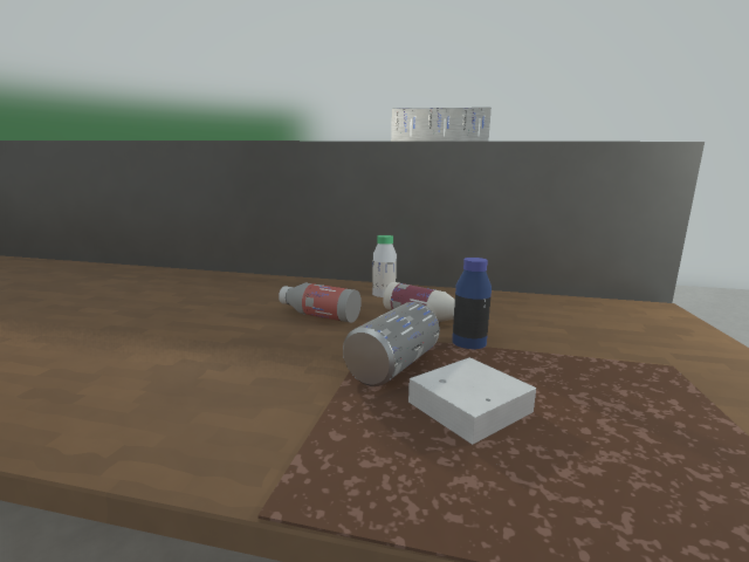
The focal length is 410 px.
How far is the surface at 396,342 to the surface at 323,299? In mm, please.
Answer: 233 millimetres
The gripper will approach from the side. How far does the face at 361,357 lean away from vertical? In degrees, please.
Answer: 0 deg
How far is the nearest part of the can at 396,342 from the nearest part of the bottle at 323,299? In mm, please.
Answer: 100 millimetres
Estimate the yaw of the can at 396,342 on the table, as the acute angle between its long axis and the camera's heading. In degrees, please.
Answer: 32 deg
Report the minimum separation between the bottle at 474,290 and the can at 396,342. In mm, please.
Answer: 43 millimetres
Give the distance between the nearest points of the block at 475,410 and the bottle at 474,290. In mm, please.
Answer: 87 millimetres
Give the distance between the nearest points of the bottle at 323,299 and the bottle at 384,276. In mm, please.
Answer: 122 millimetres
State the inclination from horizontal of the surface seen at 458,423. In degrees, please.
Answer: 90 deg
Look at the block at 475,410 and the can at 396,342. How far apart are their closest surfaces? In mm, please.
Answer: 22 millimetres
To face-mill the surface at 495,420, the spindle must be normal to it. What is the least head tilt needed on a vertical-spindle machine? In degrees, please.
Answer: 90 deg
